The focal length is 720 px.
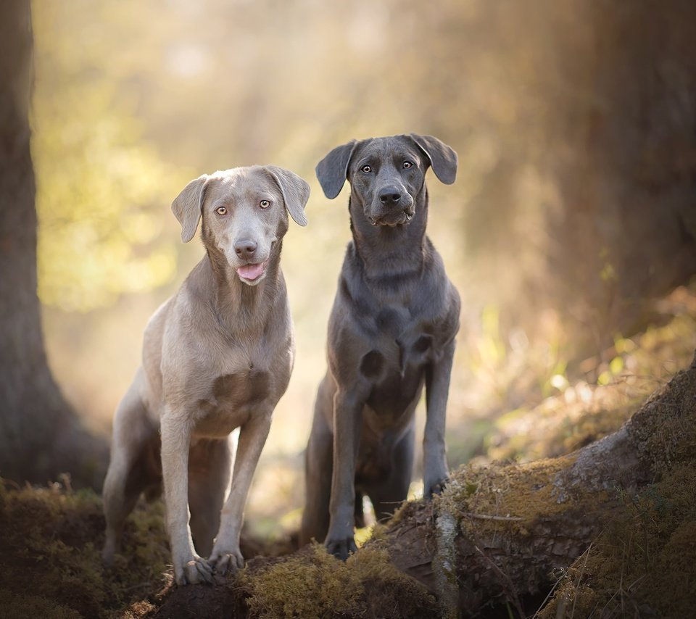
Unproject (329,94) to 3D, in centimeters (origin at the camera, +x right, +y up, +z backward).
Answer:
(-34, 397, -1338)

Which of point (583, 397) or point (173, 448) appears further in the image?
point (583, 397)

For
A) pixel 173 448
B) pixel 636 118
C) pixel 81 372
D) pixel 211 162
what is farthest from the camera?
pixel 211 162

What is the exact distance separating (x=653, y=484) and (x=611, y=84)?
223 inches

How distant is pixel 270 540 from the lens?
6.31 m

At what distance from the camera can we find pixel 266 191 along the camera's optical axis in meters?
4.12

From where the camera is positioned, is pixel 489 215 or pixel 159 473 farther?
pixel 489 215

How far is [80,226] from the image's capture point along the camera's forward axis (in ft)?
37.5

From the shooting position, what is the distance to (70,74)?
38.9 feet

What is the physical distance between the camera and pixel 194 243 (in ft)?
55.3

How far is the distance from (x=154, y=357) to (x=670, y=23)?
6187mm

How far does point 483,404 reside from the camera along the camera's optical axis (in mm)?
8234

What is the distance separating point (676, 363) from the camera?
5809 millimetres

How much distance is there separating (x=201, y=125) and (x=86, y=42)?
5.55m

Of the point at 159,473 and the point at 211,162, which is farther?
the point at 211,162

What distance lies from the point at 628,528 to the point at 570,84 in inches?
249

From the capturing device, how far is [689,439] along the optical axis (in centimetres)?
354

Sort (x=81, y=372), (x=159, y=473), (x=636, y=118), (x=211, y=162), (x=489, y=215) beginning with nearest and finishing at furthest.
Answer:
(x=159, y=473) < (x=636, y=118) < (x=489, y=215) < (x=81, y=372) < (x=211, y=162)

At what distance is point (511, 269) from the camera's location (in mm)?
9555

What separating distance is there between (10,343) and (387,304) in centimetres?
324

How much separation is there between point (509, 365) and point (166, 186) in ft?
25.6

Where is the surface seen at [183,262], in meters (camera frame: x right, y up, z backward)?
(-3.98, 1.13, -17.55)

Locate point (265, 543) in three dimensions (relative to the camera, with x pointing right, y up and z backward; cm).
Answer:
(-70, -198, -612)
